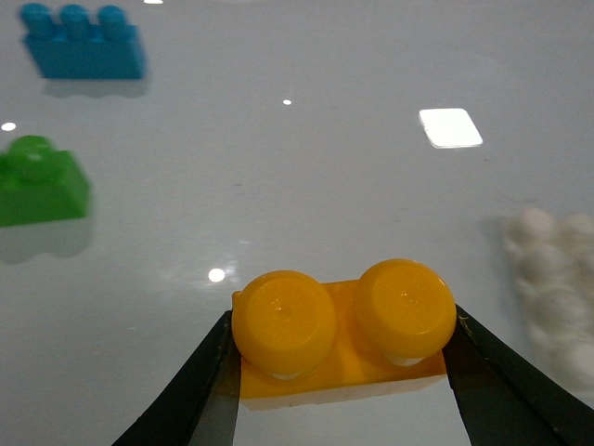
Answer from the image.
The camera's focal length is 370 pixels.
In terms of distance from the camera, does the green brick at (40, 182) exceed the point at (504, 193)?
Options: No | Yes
No
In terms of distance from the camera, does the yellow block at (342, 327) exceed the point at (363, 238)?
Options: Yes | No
No
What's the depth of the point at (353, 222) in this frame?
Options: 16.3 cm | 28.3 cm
28.3 cm
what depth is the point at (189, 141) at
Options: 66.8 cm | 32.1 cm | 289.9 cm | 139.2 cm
32.1 cm
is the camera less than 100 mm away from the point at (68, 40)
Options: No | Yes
No
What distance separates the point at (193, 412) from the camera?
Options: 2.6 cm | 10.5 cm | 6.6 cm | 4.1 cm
6.6 cm
